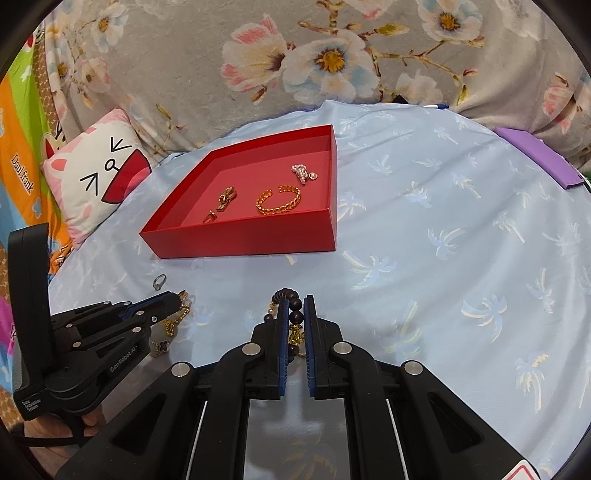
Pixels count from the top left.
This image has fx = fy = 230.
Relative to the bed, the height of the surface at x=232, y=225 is 4.3cm.
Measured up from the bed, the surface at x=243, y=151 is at 3.2cm.
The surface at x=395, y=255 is 0.0cm above the bed.
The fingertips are 4.4cm off the bed.
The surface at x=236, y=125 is 4.3cm above the bed.
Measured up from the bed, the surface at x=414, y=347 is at 0.0cm.
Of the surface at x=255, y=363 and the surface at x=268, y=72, the surface at x=255, y=363 is lower.
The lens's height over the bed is 15.9cm.
